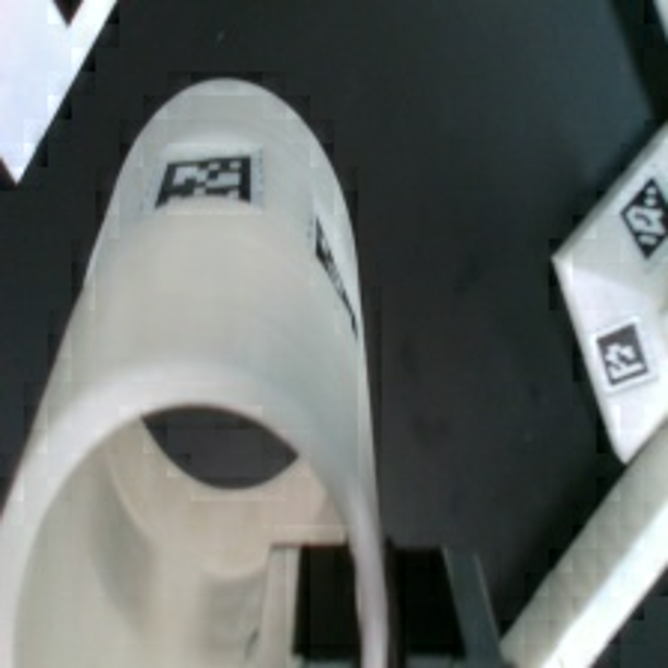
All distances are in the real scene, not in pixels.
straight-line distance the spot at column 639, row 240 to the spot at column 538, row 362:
0.063 meters
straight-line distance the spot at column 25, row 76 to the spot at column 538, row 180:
0.272 meters
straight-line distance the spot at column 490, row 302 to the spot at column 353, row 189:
0.087 meters
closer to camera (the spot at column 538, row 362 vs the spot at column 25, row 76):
the spot at column 25, row 76
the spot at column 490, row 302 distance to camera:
0.271 meters
